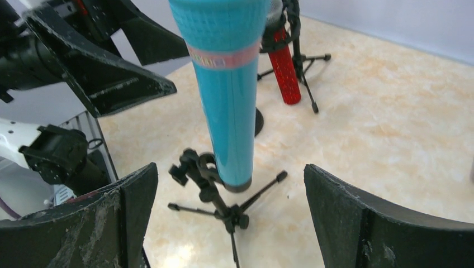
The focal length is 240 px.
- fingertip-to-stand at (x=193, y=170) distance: 110 mm
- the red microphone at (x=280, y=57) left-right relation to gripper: Right
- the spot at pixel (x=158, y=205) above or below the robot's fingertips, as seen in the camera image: Below
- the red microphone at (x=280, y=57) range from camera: 442 mm
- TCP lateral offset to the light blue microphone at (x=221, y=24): Left 2 mm
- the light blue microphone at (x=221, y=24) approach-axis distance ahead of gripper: 11 mm
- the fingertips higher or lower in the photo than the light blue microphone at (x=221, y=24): Lower
